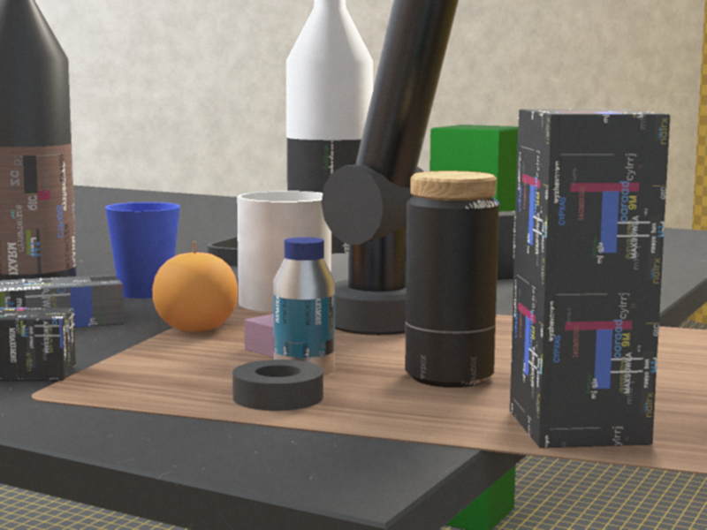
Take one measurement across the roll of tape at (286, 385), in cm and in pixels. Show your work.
Physical span ≈ 6.1 cm
Opposite edges: (232, 385), (323, 385)
Span in pixels = 323 - 232 = 91 px
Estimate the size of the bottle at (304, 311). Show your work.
Physical span ≈ 9.1 cm
Opposite edges: (304, 237), (304, 360)
Span in pixels = 360 - 237 = 123 px
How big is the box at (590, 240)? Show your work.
Physical span ≈ 20.3 cm
Opposite edges: (584, 446), (594, 108)
Span in pixels = √((594 - 584)² + (446 - 108)²) = 338 px
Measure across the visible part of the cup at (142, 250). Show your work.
Physical span ≈ 6.1 cm
Opposite edges: (112, 250), (175, 250)
Span in pixels = 175 - 112 = 63 px
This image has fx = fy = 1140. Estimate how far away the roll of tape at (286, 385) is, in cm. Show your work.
Distance from the camera = focal length · physical span / span in pixels = 1140 · 6.1 / 91 = 76.4 cm
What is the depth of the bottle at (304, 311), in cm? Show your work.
Distance from the camera = focal length · physical span / span in pixels = 1140 · 9.1 / 123 = 84.3 cm
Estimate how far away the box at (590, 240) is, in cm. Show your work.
Distance from the camera = focal length · physical span / span in pixels = 1140 · 20.3 / 338 = 68.5 cm
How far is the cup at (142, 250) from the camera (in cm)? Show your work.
Distance from the camera = focal length · physical span / span in pixels = 1140 · 6.1 / 63 = 110.4 cm
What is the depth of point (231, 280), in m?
0.973
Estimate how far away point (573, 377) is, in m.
0.685
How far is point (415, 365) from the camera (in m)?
0.824
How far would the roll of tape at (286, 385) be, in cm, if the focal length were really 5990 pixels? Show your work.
Distance from the camera = focal length · physical span / span in pixels = 5990 · 6.1 / 91 = 401.5 cm
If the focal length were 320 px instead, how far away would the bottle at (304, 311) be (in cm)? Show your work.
Distance from the camera = focal length · physical span / span in pixels = 320 · 9.1 / 123 = 23.7 cm
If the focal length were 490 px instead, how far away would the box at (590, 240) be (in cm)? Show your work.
Distance from the camera = focal length · physical span / span in pixels = 490 · 20.3 / 338 = 29.4 cm
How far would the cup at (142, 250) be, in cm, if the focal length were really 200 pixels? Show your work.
Distance from the camera = focal length · physical span / span in pixels = 200 · 6.1 / 63 = 19.4 cm
